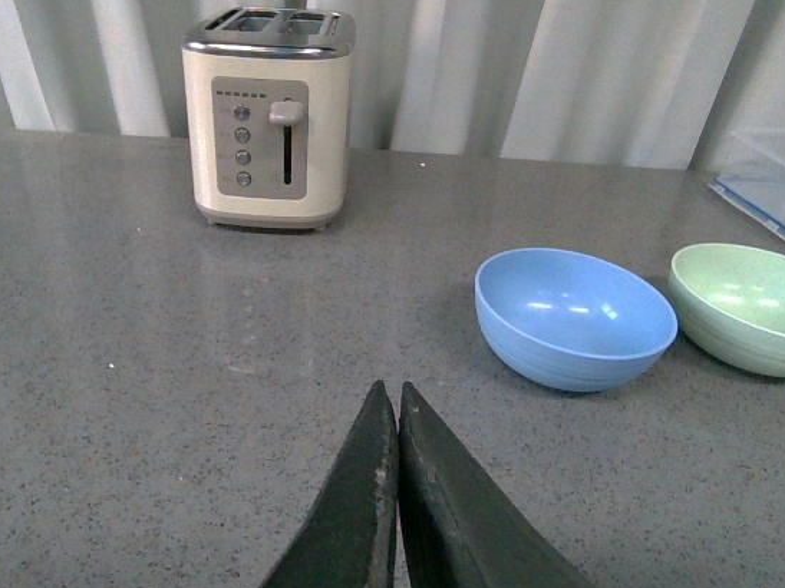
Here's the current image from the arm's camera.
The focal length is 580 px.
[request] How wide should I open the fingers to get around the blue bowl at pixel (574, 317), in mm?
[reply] 127 millimetres
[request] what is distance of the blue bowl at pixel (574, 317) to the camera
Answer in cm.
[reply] 44.2 centimetres
